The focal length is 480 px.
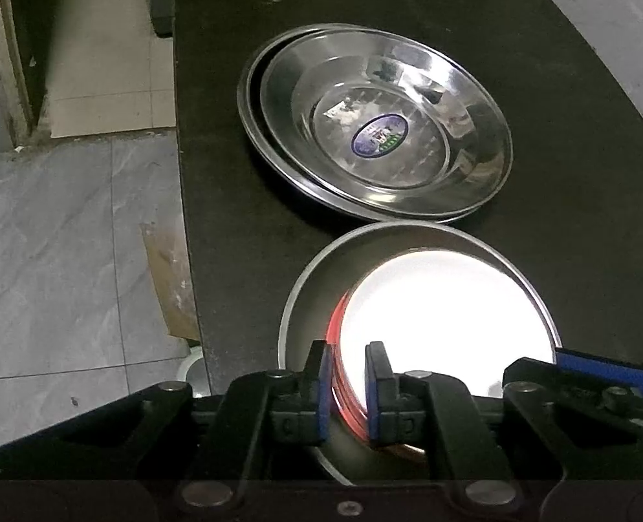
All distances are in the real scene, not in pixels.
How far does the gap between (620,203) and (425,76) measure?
0.200 m

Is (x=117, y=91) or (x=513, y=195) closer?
(x=513, y=195)

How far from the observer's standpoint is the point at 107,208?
1.069 m

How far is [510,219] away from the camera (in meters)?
0.303

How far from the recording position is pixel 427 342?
176 millimetres

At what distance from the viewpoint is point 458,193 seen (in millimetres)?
268

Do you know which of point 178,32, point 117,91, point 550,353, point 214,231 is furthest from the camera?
point 117,91

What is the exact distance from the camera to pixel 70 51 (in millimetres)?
1248

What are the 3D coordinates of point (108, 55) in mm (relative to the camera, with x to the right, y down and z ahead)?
(-661, -617, 1277)

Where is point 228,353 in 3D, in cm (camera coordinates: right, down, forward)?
(-4.3, 4.3, 21.7)

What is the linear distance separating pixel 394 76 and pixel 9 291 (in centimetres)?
97.6

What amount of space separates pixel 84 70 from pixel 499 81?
1.273 metres

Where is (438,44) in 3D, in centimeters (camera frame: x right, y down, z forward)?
(10.3, -19.2, 38.8)

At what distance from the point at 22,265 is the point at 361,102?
0.959 meters

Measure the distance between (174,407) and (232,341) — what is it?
0.423 ft

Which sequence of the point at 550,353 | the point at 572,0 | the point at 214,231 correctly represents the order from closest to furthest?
the point at 550,353 < the point at 214,231 < the point at 572,0

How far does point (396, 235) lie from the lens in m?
0.207

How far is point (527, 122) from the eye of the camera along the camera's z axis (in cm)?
36.5

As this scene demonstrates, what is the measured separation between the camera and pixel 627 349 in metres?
0.276

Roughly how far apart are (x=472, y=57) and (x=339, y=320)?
1.091 feet

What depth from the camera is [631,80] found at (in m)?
0.453

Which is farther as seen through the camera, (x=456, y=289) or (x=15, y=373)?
(x=15, y=373)

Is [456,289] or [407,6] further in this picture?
[407,6]
